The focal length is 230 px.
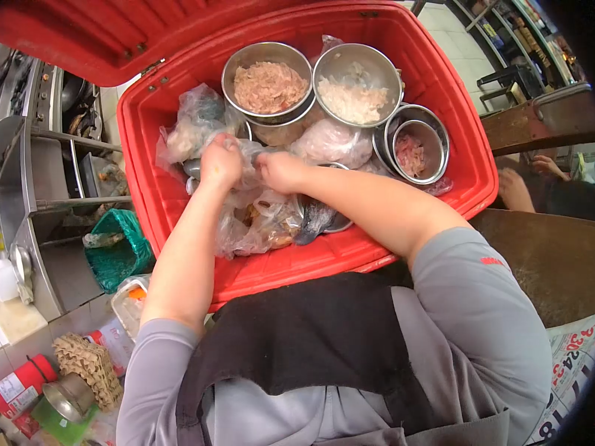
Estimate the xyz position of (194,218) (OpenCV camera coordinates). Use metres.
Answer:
(-0.149, -0.008, 0.307)

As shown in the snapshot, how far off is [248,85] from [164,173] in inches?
9.57

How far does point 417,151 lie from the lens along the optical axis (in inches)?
17.39

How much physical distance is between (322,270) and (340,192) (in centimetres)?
12.1

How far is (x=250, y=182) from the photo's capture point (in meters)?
0.448

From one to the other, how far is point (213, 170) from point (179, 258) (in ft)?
0.484

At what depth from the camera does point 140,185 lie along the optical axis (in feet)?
1.068

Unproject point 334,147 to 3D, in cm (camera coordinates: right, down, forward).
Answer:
(7.7, -15.3, 44.1)

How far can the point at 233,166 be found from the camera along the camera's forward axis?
0.360 m

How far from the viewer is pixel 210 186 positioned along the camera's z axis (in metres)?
0.327

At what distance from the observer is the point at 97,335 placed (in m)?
0.612

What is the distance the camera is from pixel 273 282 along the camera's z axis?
0.346 metres

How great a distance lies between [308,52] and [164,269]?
0.501 m

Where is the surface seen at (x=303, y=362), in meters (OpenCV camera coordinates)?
(0.008, 0.114, 0.163)

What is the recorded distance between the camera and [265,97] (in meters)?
0.392

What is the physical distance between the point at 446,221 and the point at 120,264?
4.412ft

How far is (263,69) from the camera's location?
376mm
